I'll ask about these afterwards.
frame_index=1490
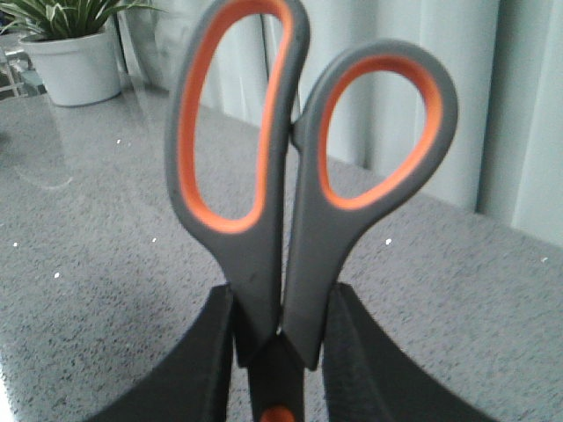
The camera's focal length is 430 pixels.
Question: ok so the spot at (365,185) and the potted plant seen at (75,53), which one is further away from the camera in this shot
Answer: the potted plant seen at (75,53)

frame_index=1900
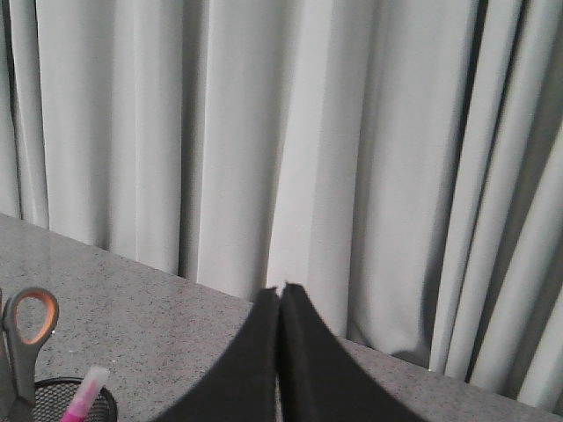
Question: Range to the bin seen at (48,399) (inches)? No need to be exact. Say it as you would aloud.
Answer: fourteen inches

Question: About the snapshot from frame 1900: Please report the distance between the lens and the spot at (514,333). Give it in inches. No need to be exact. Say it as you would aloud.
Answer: twenty-one inches

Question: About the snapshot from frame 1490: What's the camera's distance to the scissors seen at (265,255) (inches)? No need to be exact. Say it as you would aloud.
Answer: four inches

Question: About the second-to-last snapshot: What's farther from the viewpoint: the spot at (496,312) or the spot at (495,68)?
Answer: the spot at (495,68)

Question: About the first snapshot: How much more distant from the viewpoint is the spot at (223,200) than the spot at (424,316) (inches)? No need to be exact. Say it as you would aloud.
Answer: seven inches

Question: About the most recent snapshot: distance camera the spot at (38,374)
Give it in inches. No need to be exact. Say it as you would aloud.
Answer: eighteen inches

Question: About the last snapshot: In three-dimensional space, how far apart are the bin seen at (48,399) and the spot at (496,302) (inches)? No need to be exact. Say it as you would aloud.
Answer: twenty inches

